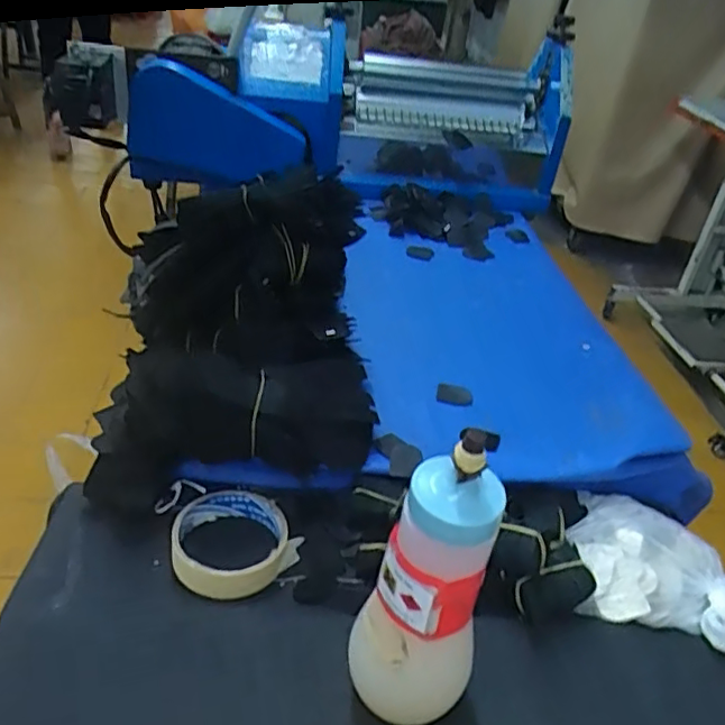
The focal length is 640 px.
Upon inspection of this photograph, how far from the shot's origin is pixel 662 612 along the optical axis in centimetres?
46.0

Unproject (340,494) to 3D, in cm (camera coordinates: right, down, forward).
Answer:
(-1.8, 10.9, 52.9)

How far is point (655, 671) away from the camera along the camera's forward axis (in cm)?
44.3

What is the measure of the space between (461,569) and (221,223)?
388mm

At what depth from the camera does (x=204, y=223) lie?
56.5 cm

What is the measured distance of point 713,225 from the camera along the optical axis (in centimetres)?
217.4

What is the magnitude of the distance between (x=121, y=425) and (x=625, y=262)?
2547 millimetres

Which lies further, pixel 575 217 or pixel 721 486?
pixel 575 217

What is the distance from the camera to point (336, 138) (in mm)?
1016

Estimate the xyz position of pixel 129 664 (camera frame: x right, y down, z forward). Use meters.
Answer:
(-0.139, 0.181, 0.385)

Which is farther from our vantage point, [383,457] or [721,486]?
[721,486]

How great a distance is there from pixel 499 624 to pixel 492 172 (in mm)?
855

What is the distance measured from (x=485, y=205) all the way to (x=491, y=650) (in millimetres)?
730

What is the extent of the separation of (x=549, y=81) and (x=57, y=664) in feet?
3.27

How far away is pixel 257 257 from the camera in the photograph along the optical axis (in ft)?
1.85

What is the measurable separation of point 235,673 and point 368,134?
0.90 m

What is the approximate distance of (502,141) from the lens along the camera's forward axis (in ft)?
3.48

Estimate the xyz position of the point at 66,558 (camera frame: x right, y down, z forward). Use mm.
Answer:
(-209, 138, 453)

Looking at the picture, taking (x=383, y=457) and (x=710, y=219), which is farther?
(x=710, y=219)

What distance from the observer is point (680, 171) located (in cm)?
242.3

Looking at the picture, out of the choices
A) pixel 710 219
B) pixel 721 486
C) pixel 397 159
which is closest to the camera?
pixel 397 159

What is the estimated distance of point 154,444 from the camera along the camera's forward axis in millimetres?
499

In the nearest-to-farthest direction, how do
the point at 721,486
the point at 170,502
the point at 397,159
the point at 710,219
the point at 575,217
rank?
the point at 170,502, the point at 397,159, the point at 721,486, the point at 710,219, the point at 575,217
